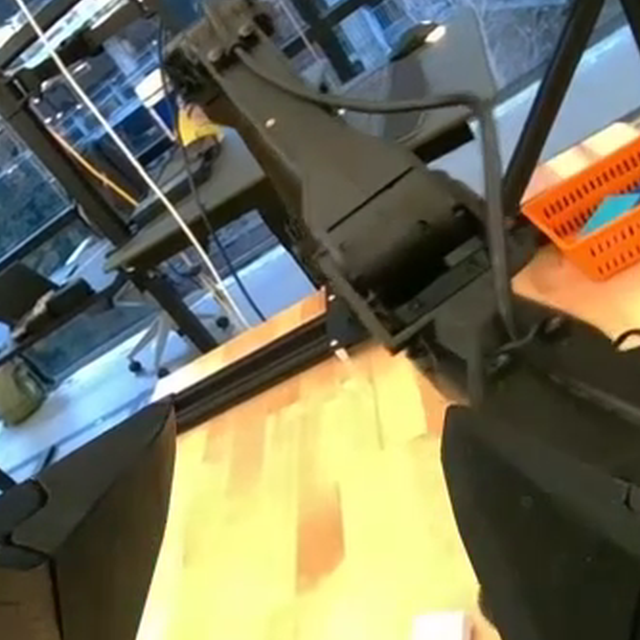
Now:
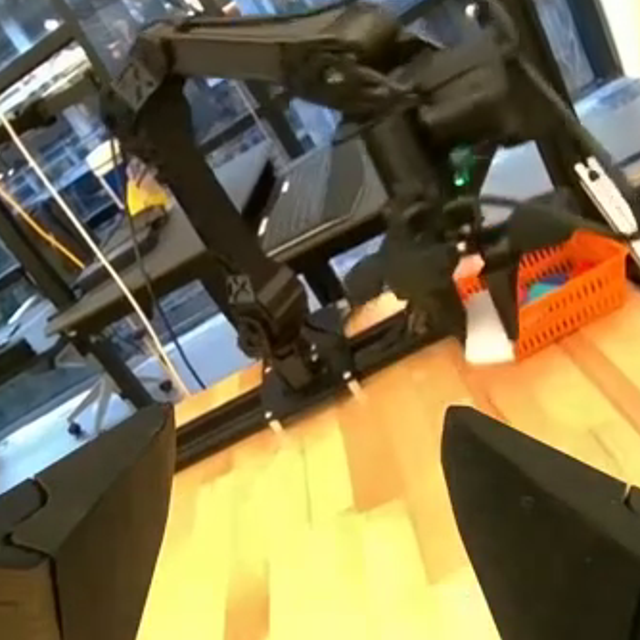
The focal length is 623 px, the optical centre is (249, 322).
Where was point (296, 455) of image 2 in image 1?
[364, 382]
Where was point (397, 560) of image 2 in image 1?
hidden
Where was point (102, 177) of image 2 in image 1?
[153, 108]
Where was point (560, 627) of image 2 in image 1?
on the gripper
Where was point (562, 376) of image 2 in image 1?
out of view
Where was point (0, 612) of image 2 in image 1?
on the gripper
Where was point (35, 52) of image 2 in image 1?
out of view
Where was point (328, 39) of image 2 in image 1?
out of view
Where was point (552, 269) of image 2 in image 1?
out of view
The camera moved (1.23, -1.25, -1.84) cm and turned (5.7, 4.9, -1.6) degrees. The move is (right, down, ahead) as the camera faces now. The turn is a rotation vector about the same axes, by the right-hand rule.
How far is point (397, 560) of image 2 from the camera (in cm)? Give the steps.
Same point in image 1: hidden, so can't triangulate
Depth ≈ 50.7 cm
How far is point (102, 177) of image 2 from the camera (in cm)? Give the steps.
Same point in image 1: (153, 108)
Lens distortion: small
Without the rotation = (153, 108) rotated by (-5.7, -4.9, 1.6) degrees = (106, 169)
Shift in y = 169 - 177 = -8 px, too small to triangulate
Depth ≈ 144.2 cm
